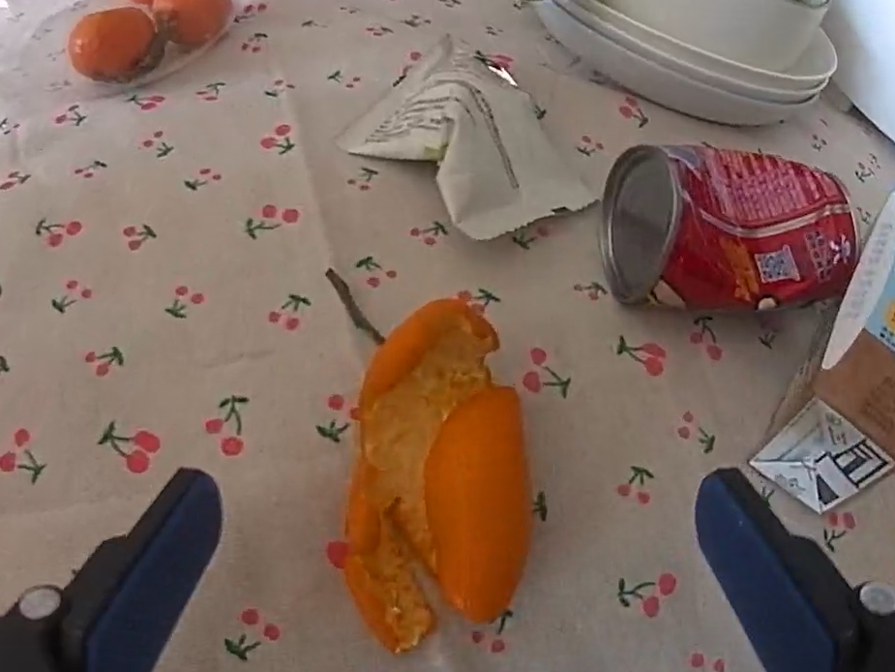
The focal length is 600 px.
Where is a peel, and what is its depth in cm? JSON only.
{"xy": [442, 470], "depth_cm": 13.2}
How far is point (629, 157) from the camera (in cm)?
18.3
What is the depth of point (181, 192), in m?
0.188
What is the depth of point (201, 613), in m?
0.118
